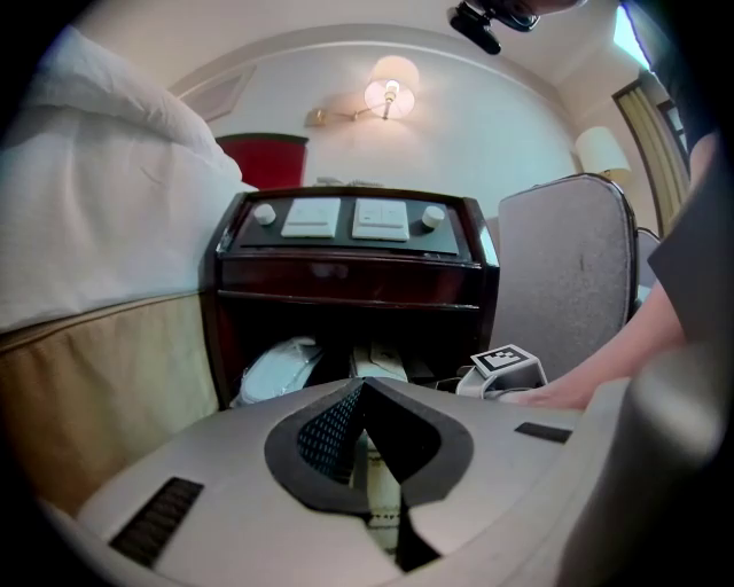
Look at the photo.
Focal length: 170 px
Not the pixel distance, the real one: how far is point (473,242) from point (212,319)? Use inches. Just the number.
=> 18.9
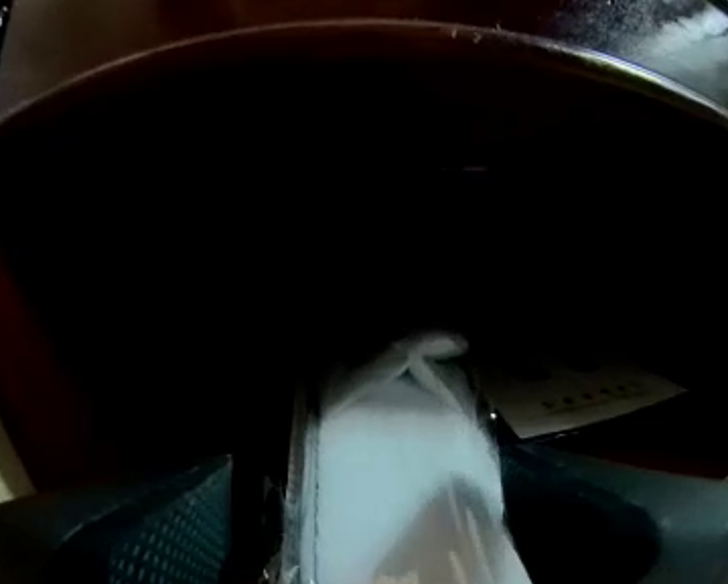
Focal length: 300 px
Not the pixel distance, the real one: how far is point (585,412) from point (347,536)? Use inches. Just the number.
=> 8.6
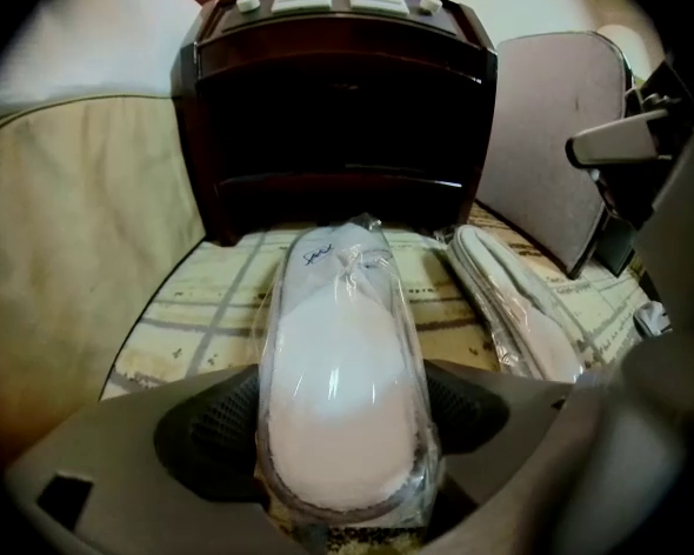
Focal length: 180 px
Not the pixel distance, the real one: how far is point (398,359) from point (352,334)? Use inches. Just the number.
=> 1.2
